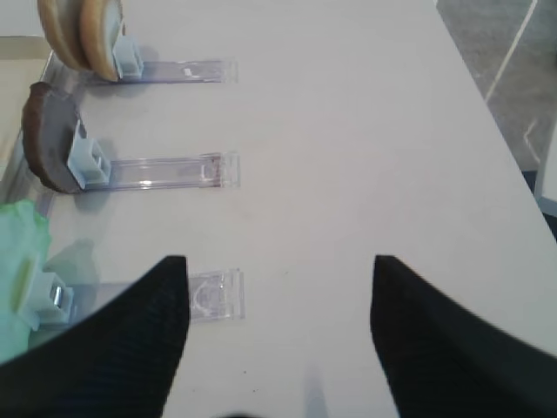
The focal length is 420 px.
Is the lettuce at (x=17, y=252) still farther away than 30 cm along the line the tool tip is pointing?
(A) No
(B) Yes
(A) No
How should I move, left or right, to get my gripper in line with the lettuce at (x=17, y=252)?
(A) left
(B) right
(A) left
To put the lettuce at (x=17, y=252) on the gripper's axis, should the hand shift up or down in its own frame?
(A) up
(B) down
(B) down
